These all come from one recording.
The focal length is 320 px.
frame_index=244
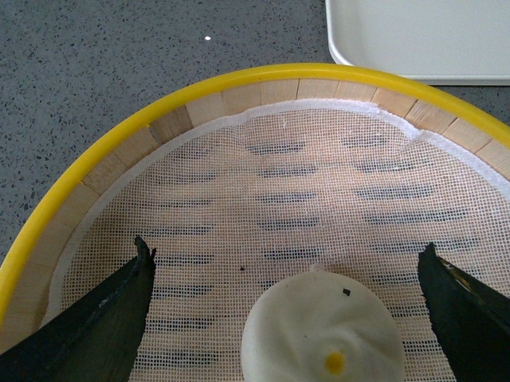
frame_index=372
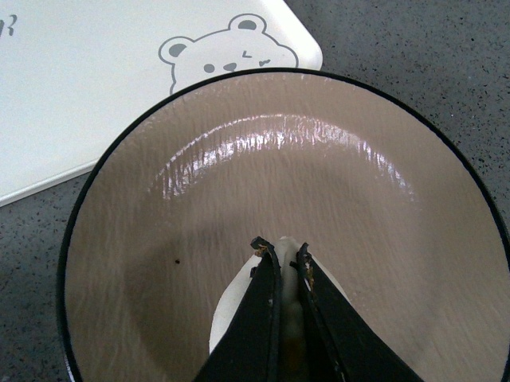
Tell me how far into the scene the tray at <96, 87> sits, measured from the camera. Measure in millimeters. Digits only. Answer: 268
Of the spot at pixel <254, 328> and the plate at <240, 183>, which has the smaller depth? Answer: spot at pixel <254, 328>
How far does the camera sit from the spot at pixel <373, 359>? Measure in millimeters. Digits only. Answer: 60
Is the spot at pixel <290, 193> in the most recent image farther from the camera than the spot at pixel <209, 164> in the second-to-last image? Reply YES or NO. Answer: YES
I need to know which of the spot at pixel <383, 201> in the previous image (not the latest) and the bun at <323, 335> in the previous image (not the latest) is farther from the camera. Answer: spot at pixel <383, 201> in the previous image (not the latest)
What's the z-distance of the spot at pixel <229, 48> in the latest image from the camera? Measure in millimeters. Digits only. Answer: 281
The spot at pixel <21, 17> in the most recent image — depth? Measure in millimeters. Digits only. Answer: 315
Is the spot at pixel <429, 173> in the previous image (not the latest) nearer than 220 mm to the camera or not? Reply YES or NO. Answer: YES
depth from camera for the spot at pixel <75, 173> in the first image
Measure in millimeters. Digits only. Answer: 119
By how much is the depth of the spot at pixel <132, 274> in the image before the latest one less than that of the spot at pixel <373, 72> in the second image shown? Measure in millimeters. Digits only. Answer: 175
